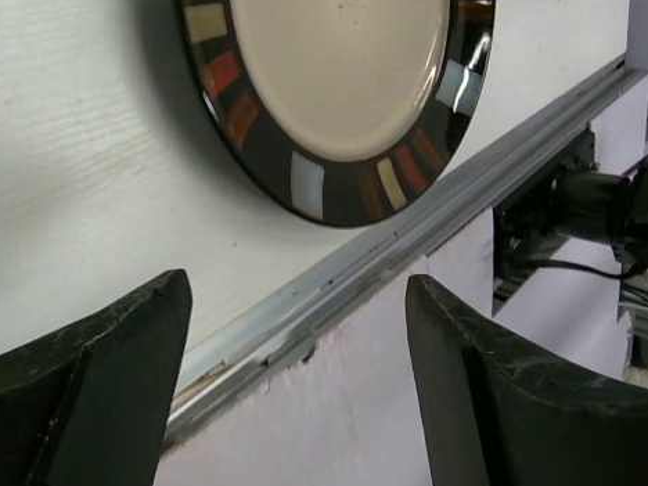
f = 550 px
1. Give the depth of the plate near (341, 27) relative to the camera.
27.1 cm
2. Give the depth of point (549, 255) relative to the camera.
54.8 cm
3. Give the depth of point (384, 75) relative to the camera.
29.8 cm
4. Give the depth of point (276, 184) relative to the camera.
23.3 cm
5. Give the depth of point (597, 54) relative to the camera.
53.9 cm
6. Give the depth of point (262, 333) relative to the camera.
28.5 cm
